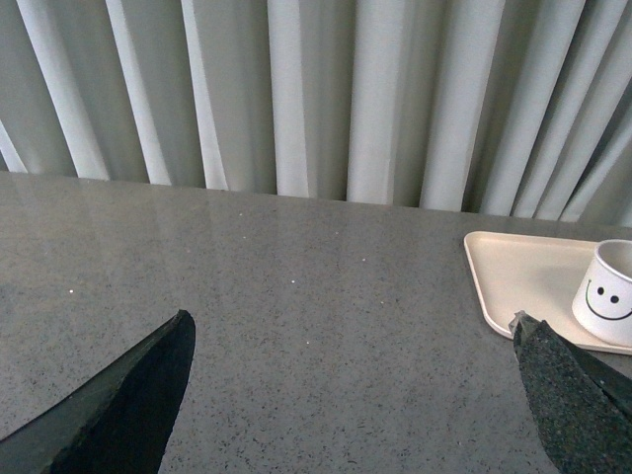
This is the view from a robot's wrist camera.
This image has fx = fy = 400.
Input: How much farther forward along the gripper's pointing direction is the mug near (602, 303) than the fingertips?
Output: 25 cm.
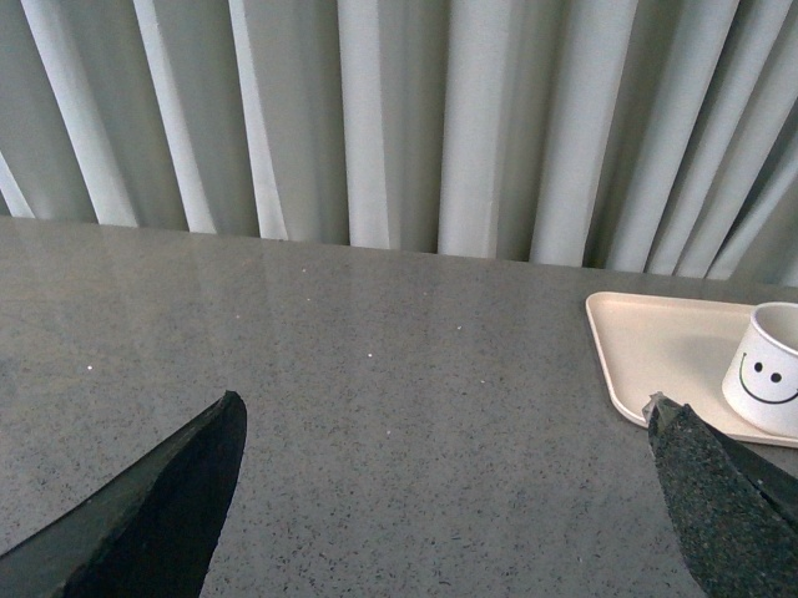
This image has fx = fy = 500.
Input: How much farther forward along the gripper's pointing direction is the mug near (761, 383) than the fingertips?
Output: 25 cm.
